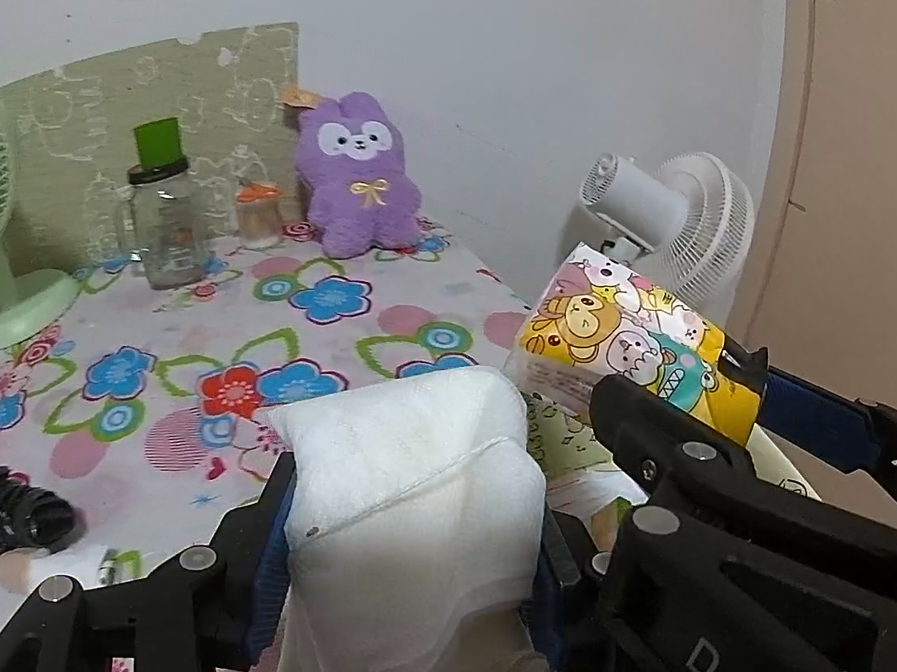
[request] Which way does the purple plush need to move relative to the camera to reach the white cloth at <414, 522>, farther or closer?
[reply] closer
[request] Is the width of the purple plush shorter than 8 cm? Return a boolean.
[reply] false
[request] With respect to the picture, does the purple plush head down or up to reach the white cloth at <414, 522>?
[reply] down
